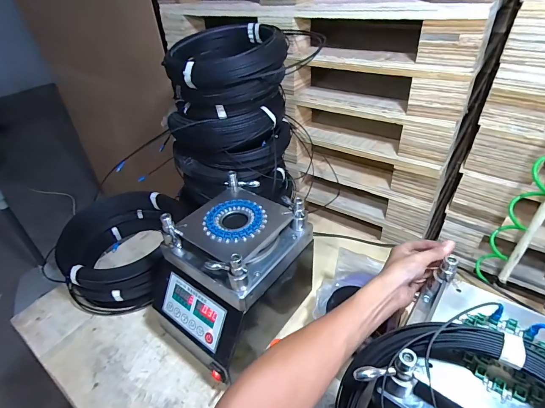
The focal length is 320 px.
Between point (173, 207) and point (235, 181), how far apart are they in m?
0.336

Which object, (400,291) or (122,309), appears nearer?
(400,291)

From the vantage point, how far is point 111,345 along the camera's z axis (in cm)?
70.0

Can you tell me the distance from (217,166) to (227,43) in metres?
0.371

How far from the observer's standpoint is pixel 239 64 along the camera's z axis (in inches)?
28.76

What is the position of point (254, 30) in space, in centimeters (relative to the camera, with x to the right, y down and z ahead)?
(-5.1, -49.1, 89.2)

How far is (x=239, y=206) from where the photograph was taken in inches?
24.58

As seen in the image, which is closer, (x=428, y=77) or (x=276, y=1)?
(x=428, y=77)

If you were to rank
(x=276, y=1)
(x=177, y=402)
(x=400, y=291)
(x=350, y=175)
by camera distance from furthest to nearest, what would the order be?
(x=350, y=175), (x=276, y=1), (x=177, y=402), (x=400, y=291)

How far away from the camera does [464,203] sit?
2.652 ft

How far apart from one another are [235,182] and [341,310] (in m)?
0.368

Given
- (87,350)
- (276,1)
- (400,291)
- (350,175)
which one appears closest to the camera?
(400,291)

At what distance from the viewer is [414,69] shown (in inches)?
29.08

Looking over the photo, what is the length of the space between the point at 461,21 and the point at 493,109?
0.634ft

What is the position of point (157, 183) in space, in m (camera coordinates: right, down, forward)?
(-0.504, -0.088, 1.390)

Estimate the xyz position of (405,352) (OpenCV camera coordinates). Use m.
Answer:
(0.149, 0.166, 0.354)

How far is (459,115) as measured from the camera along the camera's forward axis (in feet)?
2.391

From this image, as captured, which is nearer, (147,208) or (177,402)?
(177,402)

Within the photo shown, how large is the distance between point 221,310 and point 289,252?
0.161 m

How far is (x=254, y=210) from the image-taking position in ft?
1.999

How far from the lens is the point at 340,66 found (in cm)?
83.8

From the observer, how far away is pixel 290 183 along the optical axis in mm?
1012

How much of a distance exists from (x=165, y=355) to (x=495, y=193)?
83.5 centimetres
